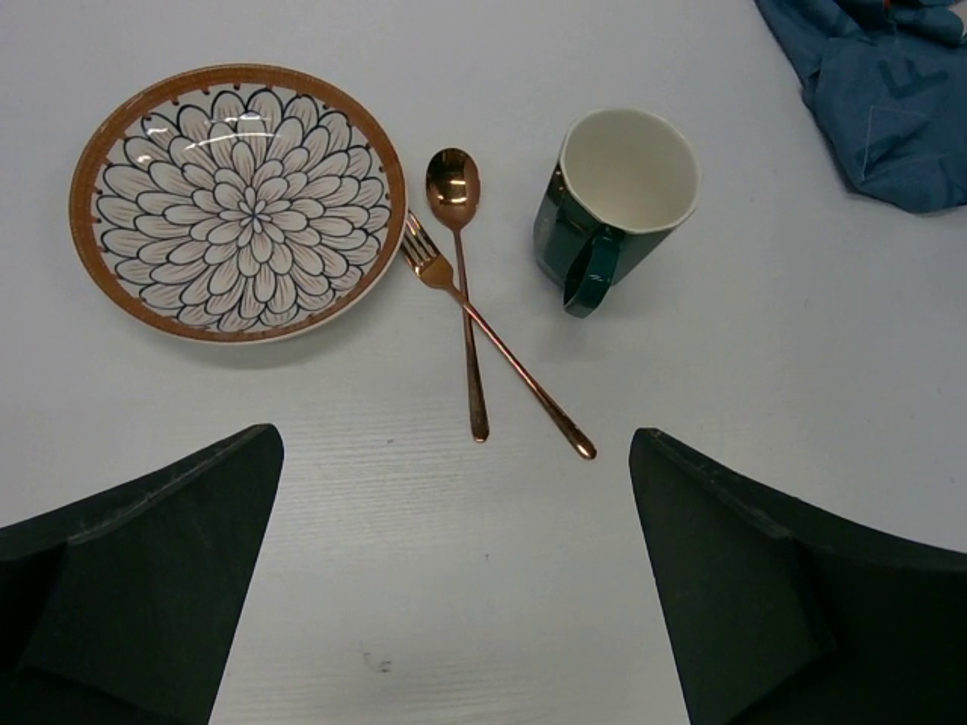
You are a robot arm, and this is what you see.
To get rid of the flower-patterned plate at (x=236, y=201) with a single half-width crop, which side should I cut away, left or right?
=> left
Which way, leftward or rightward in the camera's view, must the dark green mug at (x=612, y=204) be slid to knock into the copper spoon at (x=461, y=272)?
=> leftward
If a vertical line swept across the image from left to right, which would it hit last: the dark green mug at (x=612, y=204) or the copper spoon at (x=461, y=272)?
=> the dark green mug
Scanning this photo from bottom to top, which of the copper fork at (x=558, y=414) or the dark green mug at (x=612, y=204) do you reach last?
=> the dark green mug
